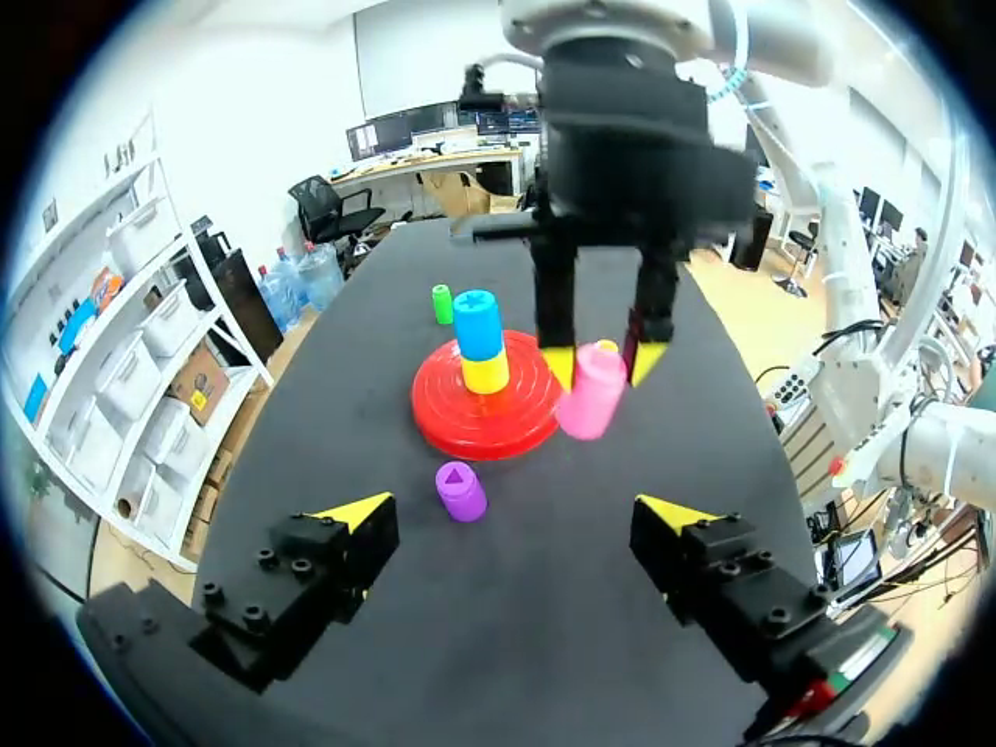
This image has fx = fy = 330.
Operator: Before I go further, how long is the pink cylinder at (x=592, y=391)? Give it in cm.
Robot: 7.1 cm.
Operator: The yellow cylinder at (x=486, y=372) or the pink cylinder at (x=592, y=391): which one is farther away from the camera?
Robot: The yellow cylinder.
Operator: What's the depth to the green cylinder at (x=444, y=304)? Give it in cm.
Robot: 44.2 cm.
